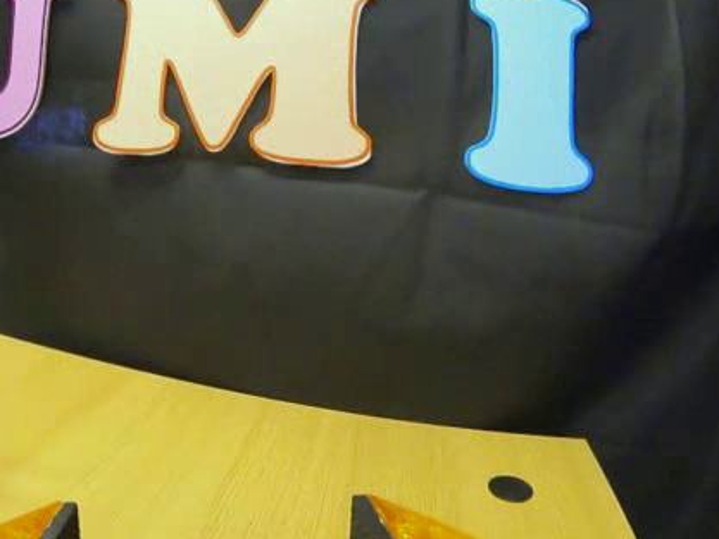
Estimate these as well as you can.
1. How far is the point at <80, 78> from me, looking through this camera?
About 0.663 m.
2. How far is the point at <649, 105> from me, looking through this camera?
About 0.656 m.
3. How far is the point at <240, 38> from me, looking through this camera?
About 0.649 m.
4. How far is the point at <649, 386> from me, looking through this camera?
About 0.754 m.
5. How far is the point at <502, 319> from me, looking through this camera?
About 0.724 m.
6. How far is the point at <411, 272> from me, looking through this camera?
About 0.711 m.
